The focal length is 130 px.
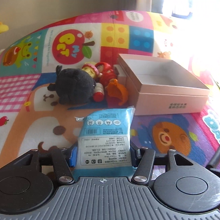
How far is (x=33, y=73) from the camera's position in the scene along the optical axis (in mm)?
362

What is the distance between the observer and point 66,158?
92 millimetres

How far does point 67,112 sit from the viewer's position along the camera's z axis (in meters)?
0.239

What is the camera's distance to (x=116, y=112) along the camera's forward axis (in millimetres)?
155

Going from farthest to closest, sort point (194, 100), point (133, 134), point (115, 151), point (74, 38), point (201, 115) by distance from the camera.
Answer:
point (74, 38)
point (201, 115)
point (194, 100)
point (133, 134)
point (115, 151)

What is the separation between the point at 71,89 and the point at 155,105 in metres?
0.159

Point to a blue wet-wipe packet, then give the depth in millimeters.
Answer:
(105,140), 125 millimeters

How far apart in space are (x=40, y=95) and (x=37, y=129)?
0.117m

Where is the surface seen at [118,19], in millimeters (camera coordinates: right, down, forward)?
(39, -340, 385)

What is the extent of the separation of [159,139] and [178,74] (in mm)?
262

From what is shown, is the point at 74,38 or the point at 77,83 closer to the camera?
the point at 77,83

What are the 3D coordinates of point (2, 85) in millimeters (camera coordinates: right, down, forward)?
(-365, -85, 309)

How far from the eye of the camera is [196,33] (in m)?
0.429

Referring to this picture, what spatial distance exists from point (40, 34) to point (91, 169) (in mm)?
481

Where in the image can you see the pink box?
[168, 100]

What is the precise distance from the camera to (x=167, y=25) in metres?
0.408

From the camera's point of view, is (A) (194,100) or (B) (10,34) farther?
(B) (10,34)

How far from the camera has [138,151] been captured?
104mm

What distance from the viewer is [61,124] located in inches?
8.46
